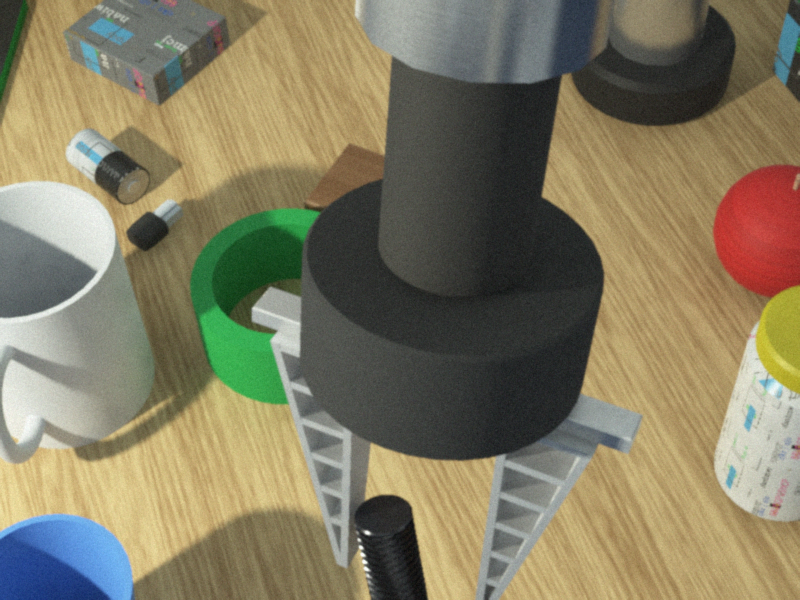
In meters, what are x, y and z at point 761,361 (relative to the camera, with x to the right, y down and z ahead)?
(0.161, 0.027, 0.588)

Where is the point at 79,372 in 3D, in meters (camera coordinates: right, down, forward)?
(-0.159, 0.036, 0.657)

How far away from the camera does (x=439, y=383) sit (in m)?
0.332

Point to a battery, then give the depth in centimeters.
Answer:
(108, 166), 79.5 centimeters

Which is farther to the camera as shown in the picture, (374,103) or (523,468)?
(374,103)

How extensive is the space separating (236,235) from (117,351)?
9.9 centimetres

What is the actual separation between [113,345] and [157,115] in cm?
23.9

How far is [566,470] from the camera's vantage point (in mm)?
380

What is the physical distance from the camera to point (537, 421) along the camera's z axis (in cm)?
35.1

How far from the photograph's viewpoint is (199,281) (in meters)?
0.707

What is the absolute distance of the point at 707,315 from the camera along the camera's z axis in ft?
2.436

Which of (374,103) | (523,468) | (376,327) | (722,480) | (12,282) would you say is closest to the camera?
(376,327)

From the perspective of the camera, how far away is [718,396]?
27.90 inches

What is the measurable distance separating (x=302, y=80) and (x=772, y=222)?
1.084 ft

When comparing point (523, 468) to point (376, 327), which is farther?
point (523, 468)

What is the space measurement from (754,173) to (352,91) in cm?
27.3

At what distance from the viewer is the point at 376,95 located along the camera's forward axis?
862mm

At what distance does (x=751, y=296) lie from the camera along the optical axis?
75.0cm
